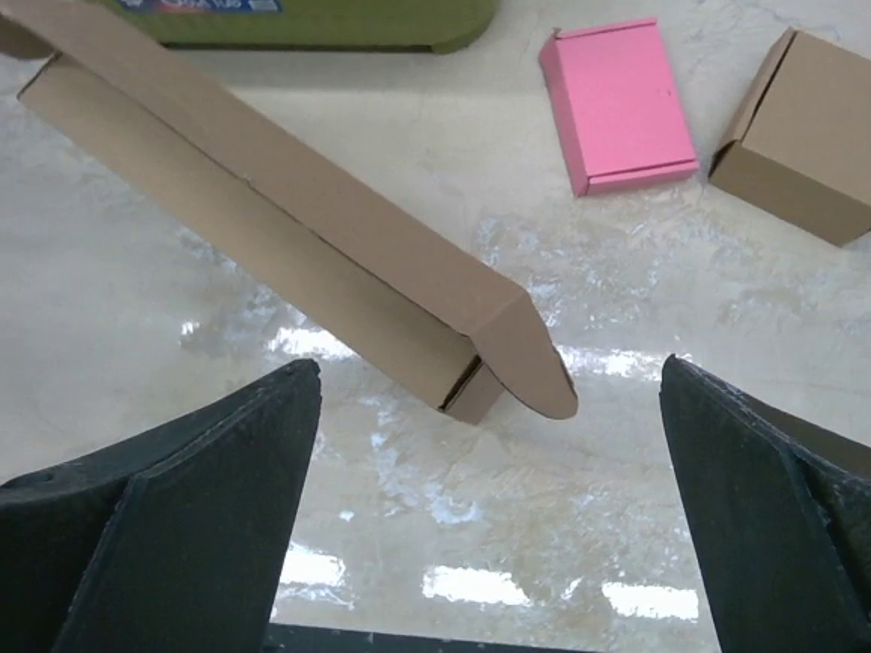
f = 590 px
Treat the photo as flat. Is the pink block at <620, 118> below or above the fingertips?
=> The pink block at <620, 118> appears above the fingertips in the photo.
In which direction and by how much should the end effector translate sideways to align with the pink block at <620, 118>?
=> For the pink block at <620, 118>: 95 mm to the right.
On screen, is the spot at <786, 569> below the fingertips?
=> Yes.
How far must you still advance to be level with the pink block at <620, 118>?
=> Approximately 300 mm.
